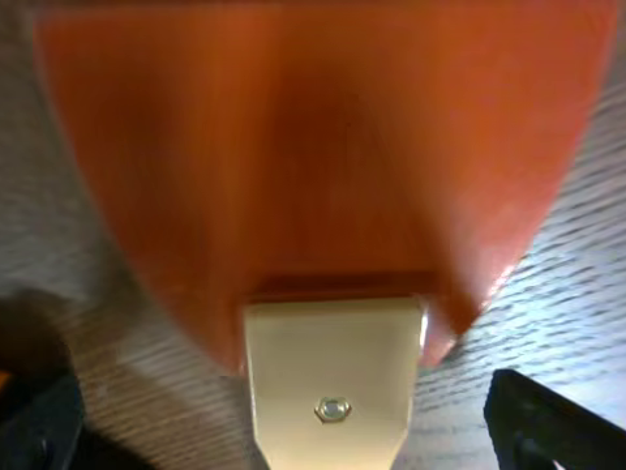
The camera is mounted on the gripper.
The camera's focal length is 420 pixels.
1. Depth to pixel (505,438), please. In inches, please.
about 3.6 inches
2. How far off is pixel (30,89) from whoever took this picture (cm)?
about 7.5 centimeters
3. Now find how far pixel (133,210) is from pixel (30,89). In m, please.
about 0.029 meters
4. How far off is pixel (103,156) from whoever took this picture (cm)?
about 8.0 centimeters
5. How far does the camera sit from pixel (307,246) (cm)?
about 9.1 centimeters
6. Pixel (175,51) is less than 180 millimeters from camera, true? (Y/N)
Y
